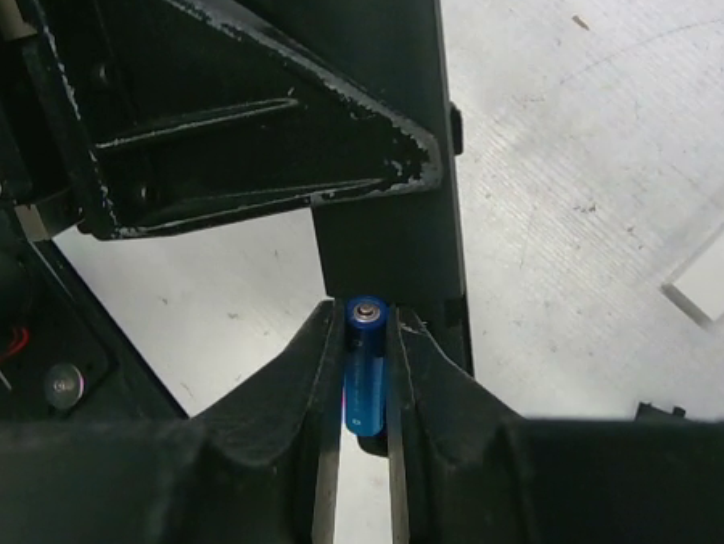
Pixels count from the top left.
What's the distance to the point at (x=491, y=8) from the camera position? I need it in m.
Around 0.383 m.
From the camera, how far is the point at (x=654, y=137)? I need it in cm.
Approximately 35.1 cm.
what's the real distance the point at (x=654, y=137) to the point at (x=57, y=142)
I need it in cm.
31.6 cm or so.
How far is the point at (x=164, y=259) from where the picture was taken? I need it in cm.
Depth: 42.9 cm.
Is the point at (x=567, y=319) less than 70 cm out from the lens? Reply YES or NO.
YES.
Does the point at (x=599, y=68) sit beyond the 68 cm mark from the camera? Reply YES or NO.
NO.
